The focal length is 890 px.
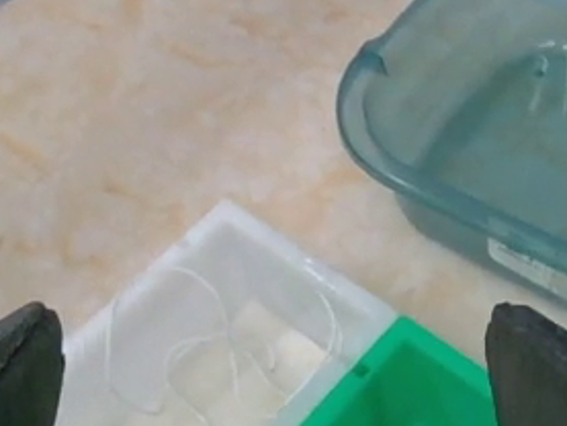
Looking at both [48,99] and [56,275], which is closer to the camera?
[56,275]

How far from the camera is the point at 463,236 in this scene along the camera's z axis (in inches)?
19.55

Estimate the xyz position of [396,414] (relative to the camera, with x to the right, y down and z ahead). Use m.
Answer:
(0.057, 0.101, 0.444)

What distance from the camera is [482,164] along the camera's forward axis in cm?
56.7

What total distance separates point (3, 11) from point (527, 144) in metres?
0.454

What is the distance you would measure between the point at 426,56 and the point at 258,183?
0.447 ft

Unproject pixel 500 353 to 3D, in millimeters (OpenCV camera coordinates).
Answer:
(35, 22, 141)

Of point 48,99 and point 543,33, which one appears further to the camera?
point 48,99

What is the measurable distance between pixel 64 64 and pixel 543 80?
0.363 m

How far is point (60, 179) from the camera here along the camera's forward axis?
619mm

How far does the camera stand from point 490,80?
23.79 inches

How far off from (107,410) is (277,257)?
12.3 cm

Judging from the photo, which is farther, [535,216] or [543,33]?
[543,33]

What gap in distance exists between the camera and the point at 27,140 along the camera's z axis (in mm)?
648

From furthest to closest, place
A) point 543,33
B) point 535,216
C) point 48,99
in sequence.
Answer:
point 48,99 > point 543,33 > point 535,216

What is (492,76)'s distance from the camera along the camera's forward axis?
0.605 metres

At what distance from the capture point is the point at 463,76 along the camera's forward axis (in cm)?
58.9

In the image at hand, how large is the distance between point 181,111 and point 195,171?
61mm

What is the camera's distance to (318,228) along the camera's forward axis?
0.556 m

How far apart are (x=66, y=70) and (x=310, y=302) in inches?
13.06

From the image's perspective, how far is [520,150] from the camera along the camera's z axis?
57.0 centimetres

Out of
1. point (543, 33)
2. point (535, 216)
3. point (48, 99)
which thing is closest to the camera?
point (535, 216)

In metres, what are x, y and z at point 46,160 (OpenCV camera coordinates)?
(-0.169, -0.037, 0.633)
